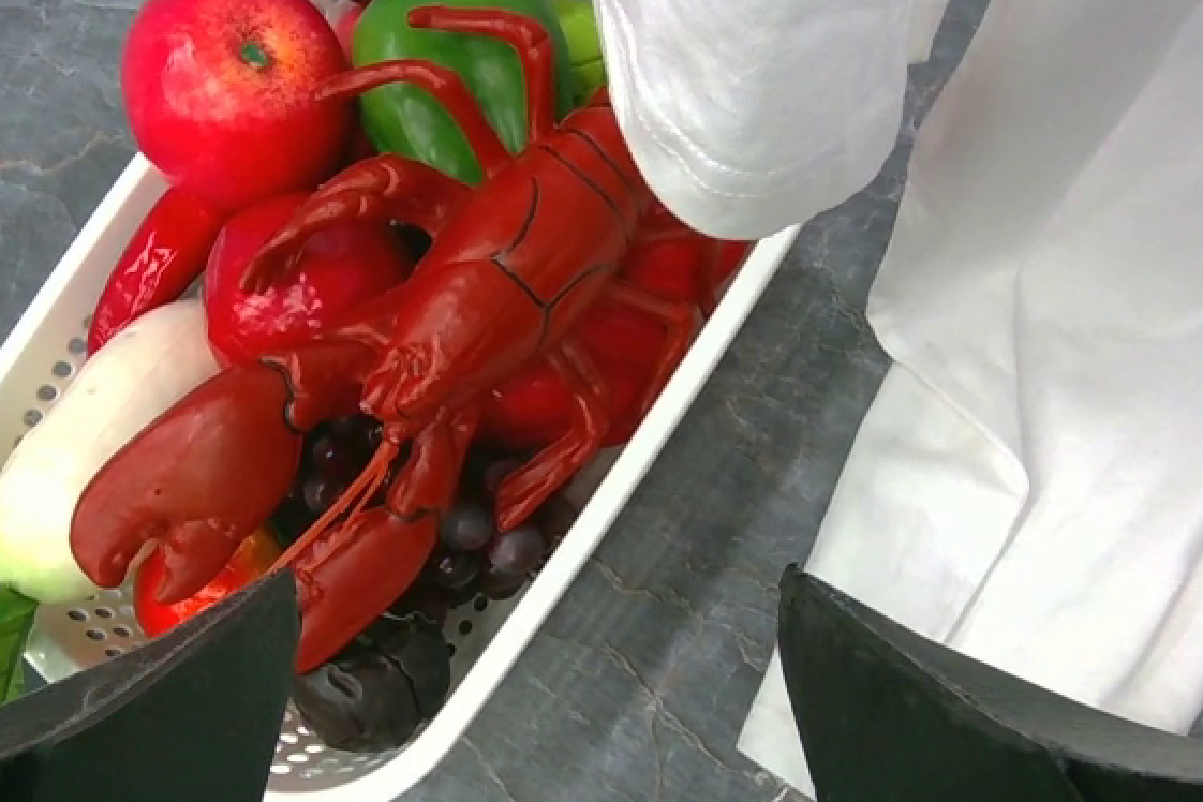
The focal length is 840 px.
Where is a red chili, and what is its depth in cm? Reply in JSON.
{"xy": [168, 251], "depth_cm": 32.7}
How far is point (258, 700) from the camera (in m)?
0.128
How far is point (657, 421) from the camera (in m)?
0.270
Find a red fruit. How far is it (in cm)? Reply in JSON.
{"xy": [230, 50], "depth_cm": 26.4}
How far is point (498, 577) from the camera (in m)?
0.322
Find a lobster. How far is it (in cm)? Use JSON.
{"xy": [530, 247], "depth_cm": 24.4}
